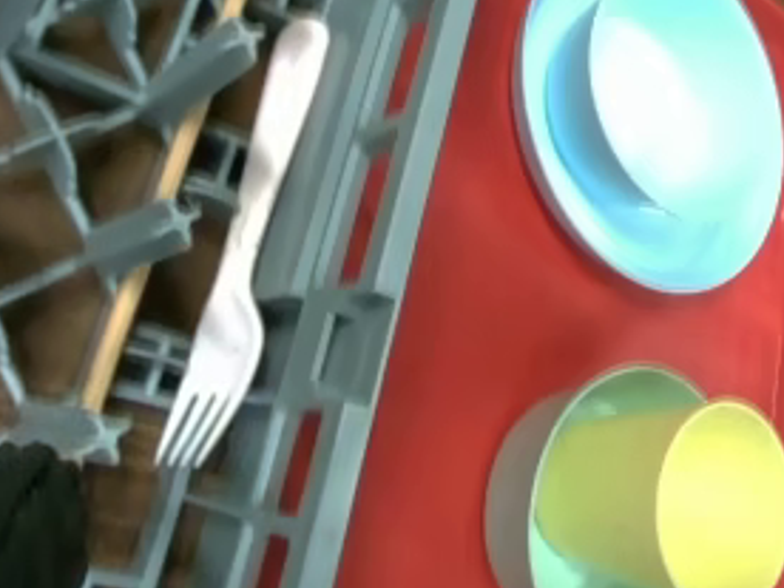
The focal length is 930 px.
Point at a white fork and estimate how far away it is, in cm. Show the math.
Pixel: (257, 234)
Edge pixels: (190, 467), (318, 19)
Span in pixels = sqrt((318 - 190)^2 + (467 - 19)^2) = 466 px
Real span ≈ 15.8 cm
Depth = focal length * real span / span in pixels = 930 * 15.8 / 466 = 31.5 cm
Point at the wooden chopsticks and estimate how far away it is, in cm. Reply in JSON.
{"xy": [188, 137], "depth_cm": 30.0}
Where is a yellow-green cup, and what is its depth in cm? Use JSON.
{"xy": [711, 490], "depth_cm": 34.8}
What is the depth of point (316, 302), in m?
0.270
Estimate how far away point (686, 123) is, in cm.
46.3
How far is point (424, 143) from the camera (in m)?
0.266
